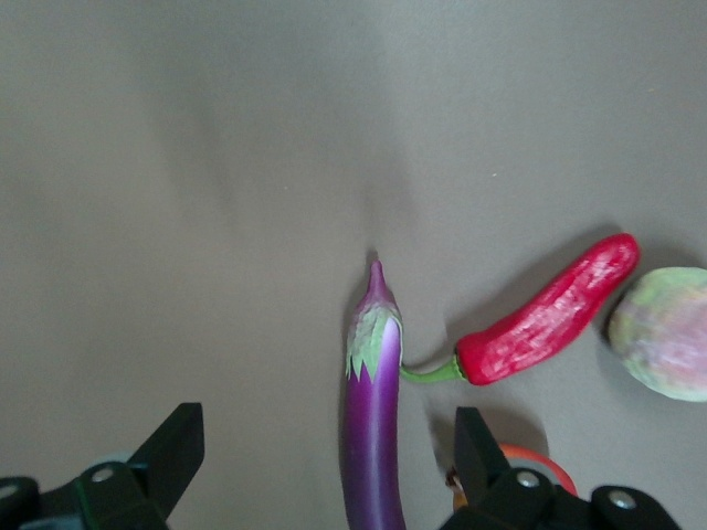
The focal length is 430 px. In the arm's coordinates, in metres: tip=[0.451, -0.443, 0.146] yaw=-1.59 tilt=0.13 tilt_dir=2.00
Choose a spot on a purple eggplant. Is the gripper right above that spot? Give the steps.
Purple eggplant: pixel (373, 345)
Spot straight below the gripper: (362, 342)
Error right in the picture ≈ 0.007 m
Error up in the picture ≈ -0.002 m
Picture right, in the arm's axes = (cos(yaw), sin(yaw)) = (cos(-1.59), sin(-1.59)) = (-0.019, -1.000)
Picture up, in the arm's axes = (-sin(yaw), cos(yaw)) = (1.000, -0.019)
Move = error right × picture right + error up × picture up = 0.007 × (-0.019, -1.000) + (-0.002) × (1.000, -0.019) = (-0.002, -0.007) m
Goal = tip + move = (0.451, -0.443) + (-0.002, -0.007) = (0.449, -0.450) m
Length of the move = √((-0.002)² + (-0.007)²) = 0.007 m
Lined up (within 0.02 m)? 0.007 < 0.02, so yes
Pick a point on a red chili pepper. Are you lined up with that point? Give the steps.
Red chili pepper: pixel (534, 334)
Spot straight below the gripper: (362, 342)
Error right in the picture ≈ 0.108 m
Error up in the picture ≈ 0.004 m
Picture right, in the arm's axes = (cos(yaw), sin(yaw)) = (cos(-1.59), sin(-1.59)) = (-0.019, -1.000)
Picture up, in the arm's axes = (-sin(yaw), cos(yaw)) = (1.000, -0.019)
Move = error right × picture right + error up × picture up = 0.108 × (-0.019, -1.000) + 0.004 × (1.000, -0.019) = (0.002, -0.108) m
Goal = tip + move = (0.451, -0.443) + (0.002, -0.108) = (0.453, -0.551) m
Length of the move = √(0.002² + (-0.108)²) = 0.108 m
Lined up (within 0.02 m)? 0.108 ≥ 0.02, so no
